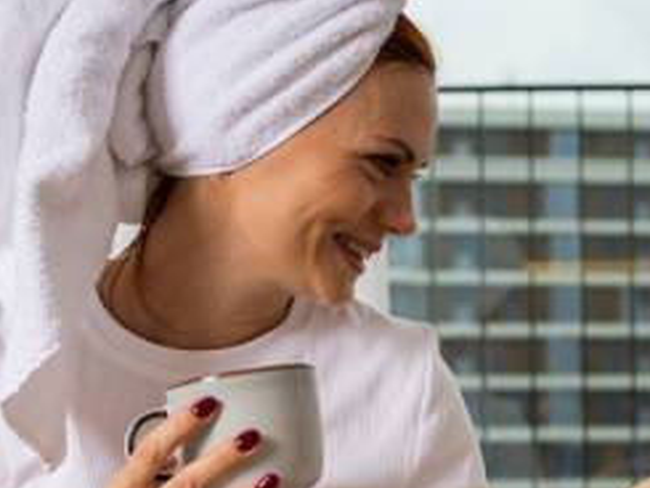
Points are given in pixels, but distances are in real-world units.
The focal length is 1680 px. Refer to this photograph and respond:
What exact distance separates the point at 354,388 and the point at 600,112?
5.74 feet

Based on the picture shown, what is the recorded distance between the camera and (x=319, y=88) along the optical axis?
1144mm

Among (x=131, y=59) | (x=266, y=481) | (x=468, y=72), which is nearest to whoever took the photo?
(x=266, y=481)

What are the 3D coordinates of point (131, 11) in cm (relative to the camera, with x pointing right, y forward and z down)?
(-12, 112, -15)

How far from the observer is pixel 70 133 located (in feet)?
3.55

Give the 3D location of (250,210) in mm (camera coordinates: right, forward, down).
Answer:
(-50, 1172, -22)

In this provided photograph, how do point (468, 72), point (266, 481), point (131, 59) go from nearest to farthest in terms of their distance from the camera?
point (266, 481) → point (131, 59) → point (468, 72)

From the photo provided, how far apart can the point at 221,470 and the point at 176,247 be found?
0.29 meters

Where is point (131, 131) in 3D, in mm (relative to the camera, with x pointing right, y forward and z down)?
(-131, 1176, -76)

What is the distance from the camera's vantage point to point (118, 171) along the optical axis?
120 centimetres

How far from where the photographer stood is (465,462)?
4.18 feet

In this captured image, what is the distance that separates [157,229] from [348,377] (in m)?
0.18

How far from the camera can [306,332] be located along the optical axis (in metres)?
1.27

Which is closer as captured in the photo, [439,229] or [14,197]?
[14,197]

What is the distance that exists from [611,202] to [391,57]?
1.76 metres

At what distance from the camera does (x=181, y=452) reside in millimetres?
1010

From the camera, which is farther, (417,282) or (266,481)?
(417,282)

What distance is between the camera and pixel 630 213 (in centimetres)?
286

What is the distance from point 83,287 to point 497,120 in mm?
1886

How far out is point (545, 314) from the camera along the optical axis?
2.89 metres

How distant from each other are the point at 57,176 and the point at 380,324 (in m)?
0.31

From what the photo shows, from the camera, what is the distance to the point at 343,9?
114cm

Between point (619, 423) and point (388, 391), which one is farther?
point (619, 423)
